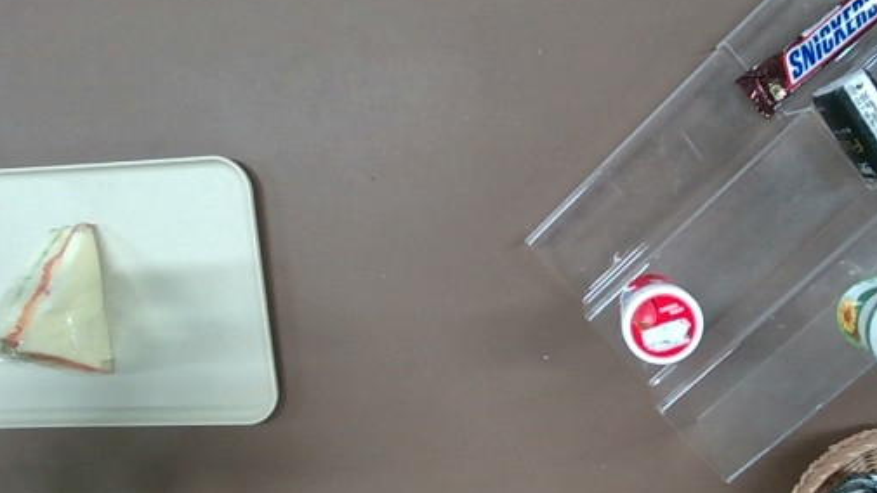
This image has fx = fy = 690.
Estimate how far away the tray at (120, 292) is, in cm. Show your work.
Physical span ≈ 25.0 cm
Edges: (119, 163), (123, 423)
Span in the image = √((123 - 119)² + (423 - 163)²) = 260 px
Depth = focal length × physical span / span in the image = 690 × 25.0 / 260 = 66.3 cm
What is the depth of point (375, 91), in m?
0.591
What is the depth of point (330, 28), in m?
0.582
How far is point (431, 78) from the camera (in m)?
0.585
